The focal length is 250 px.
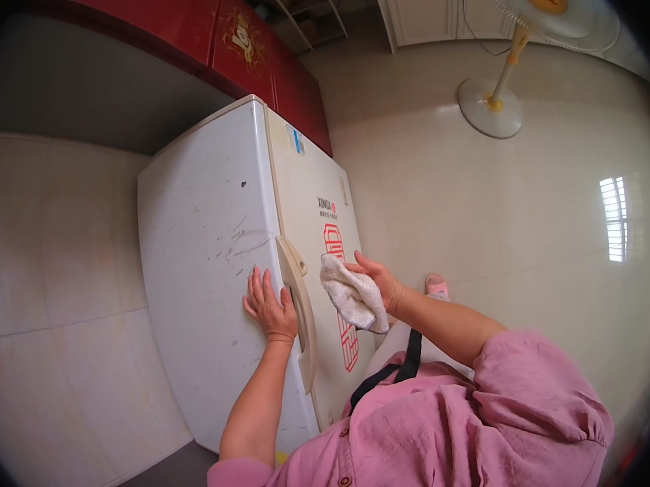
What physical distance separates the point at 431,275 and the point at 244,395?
1015 millimetres

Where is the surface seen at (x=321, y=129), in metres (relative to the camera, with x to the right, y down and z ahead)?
(-0.014, -0.617, 1.260)

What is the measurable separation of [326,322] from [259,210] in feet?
1.27

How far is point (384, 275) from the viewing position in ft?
1.41

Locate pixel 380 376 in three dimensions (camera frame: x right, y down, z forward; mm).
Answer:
(106, 248, 412)

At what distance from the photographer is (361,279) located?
420 mm

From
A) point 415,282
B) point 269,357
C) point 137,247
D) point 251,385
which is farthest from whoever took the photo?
point 415,282

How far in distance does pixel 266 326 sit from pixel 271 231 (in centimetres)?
18.9

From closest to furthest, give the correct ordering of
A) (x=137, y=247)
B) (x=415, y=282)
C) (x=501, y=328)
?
(x=501, y=328), (x=137, y=247), (x=415, y=282)

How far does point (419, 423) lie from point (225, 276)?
0.47 m

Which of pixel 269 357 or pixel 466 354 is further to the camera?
pixel 269 357

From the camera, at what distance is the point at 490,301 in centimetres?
104.7

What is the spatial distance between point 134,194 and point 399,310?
0.91 meters

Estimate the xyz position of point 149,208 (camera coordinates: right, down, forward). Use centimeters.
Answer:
(-53.9, -11.1, 63.1)

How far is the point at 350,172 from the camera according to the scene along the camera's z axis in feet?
4.42

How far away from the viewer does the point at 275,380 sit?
363mm

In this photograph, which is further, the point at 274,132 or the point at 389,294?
the point at 274,132

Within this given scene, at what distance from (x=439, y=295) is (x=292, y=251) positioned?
0.84m

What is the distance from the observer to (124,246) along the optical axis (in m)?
0.65

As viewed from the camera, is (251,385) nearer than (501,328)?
No

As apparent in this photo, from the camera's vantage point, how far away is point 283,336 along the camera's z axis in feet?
1.41

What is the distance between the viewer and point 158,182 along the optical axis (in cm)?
61.2

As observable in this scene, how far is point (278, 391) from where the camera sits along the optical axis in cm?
35.9
